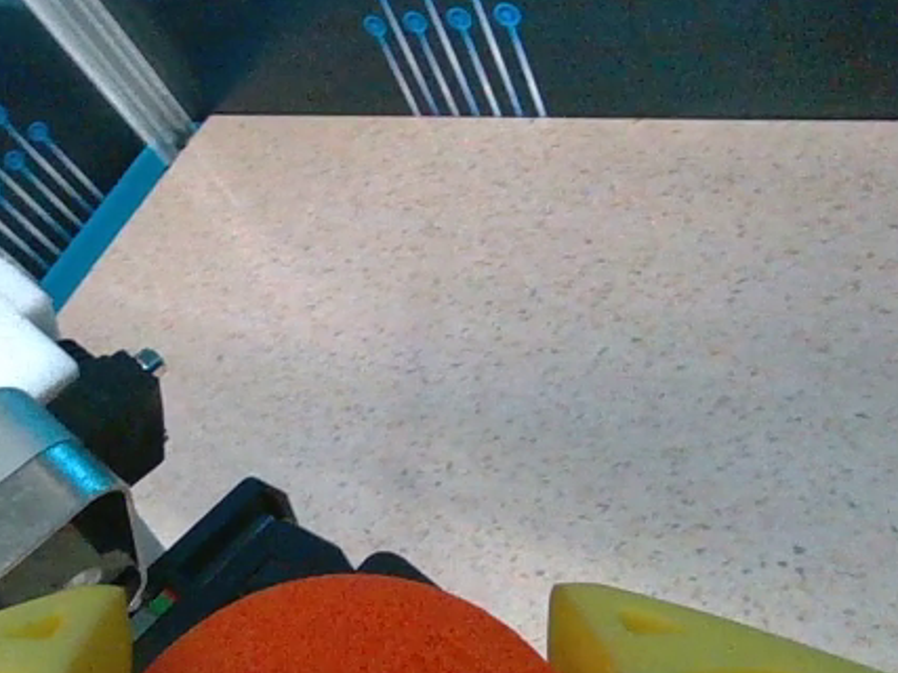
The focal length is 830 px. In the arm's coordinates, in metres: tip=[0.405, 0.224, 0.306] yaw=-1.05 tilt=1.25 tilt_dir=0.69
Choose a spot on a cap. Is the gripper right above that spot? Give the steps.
Cap: at (348, 650)
Where the gripper would land: (339, 627)
Gap right in the image ≈ 0.007 m
Gap up in the image ≈ -0.008 m
Image right, in the arm's axes = (cos(yaw), sin(yaw)) = (cos(-1.05), sin(-1.05)) = (0.498, -0.867)
Image up, in the arm's axes = (-sin(yaw), cos(yaw)) = (0.867, 0.498)
Move = gap right × image right + gap up × image up = 0.007 × (0.498, -0.867) + (-0.008) × (0.867, 0.498) = (-0.003, -0.010) m
Goal = tip + move = (0.405, 0.224) + (-0.003, -0.010) = (0.402, 0.214) m
Length of the move = √((-0.003)² + (-0.010)²) = 0.010 m
Lined up (within 0.02 m)? 0.010 < 0.02, so yes
